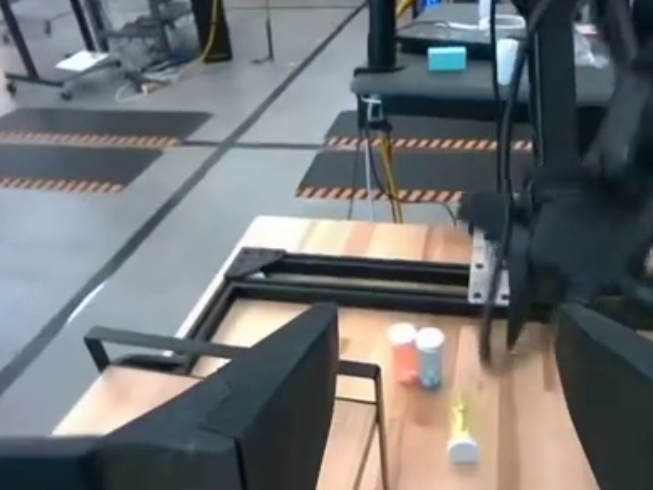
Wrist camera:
The actual distance between the surface at (356,442) and the surface at (350,109) is close to 10.4ft.
Of the surface at (88,161) and the surface at (245,218), the lower depth value goes to the surface at (245,218).
When the surface at (69,94) and the surface at (350,109) are compared by distance to the camera, the closer is the surface at (350,109).
Measured from the camera, the surface at (605,281) is 0.9ft away.
Out of the surface at (370,180) and the surface at (356,442), the one further from the camera is the surface at (370,180).
